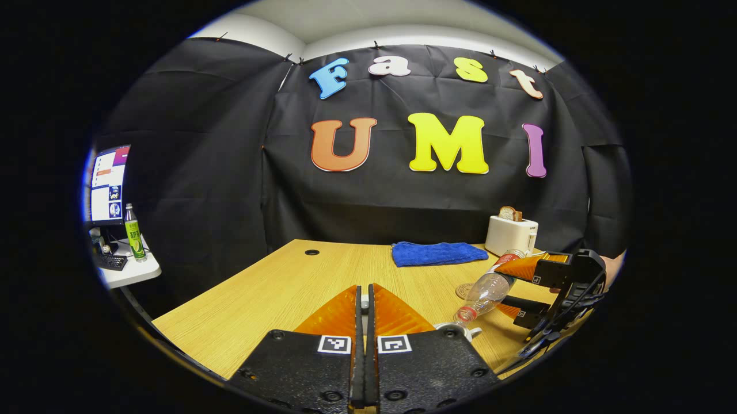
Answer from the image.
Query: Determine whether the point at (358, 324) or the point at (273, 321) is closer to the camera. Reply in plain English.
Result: The point at (358, 324) is in front.
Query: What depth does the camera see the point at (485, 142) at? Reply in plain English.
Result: I'd estimate 0.600m.
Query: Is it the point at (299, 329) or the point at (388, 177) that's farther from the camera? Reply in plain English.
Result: The point at (388, 177) lies farther out.
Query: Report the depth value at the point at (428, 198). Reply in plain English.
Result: Somewhere near 0.658m.
